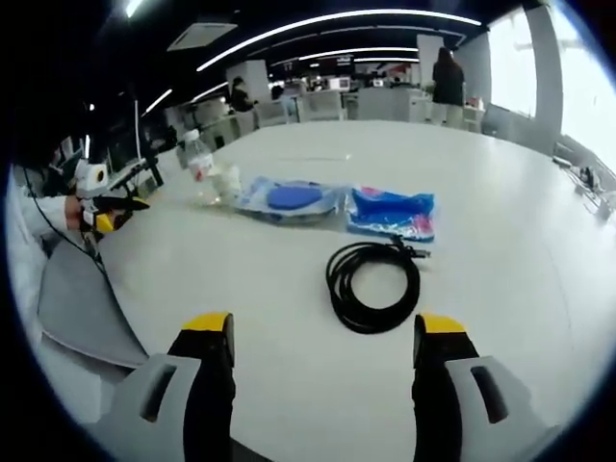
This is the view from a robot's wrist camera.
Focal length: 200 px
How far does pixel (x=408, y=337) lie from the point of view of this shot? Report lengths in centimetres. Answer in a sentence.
Pixel (x=408, y=337) is at a depth of 16.1cm.
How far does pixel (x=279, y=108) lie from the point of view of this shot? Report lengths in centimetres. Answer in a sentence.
Pixel (x=279, y=108) is at a depth of 269.4cm.
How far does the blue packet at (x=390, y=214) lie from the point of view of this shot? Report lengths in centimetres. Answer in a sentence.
The blue packet at (x=390, y=214) is at a depth of 29.3cm.
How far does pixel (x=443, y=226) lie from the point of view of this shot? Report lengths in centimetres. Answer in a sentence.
Pixel (x=443, y=226) is at a depth of 27.2cm.
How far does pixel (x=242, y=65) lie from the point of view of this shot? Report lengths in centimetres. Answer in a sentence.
Pixel (x=242, y=65) is at a depth of 387.7cm.
